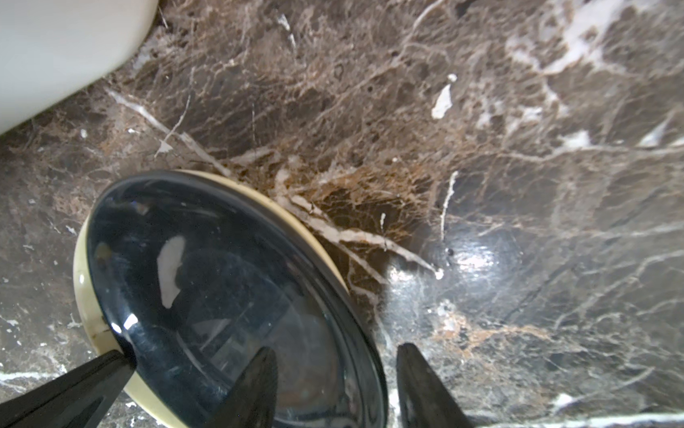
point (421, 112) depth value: 103 millimeters
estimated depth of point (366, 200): 118 millimeters
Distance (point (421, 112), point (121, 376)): 191 millimeters
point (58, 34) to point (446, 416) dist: 145 millimeters
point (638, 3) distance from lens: 83 millimeters
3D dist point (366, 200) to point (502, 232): 56 millimeters
